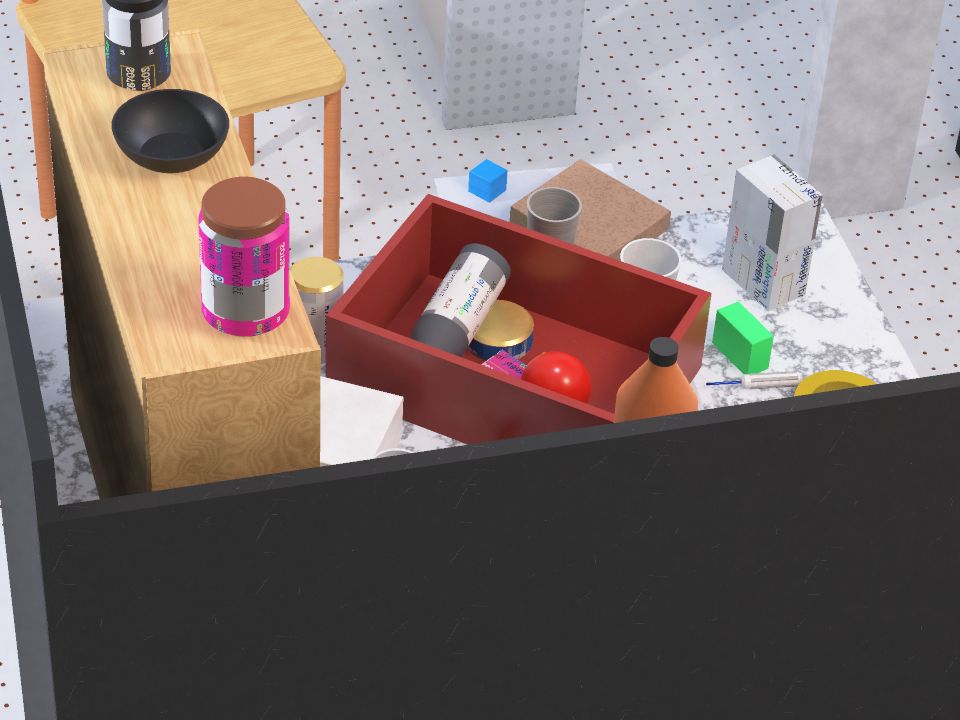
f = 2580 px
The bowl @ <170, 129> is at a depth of 2.6 metres.
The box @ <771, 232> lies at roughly 3.2 metres from the camera.
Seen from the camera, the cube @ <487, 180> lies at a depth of 3.3 metres.
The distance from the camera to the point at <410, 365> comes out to 3.0 metres.
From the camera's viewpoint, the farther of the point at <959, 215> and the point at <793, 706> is the point at <959, 215>.
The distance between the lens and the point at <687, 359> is 3.1 metres.
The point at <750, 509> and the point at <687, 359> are 0.5 metres apart.
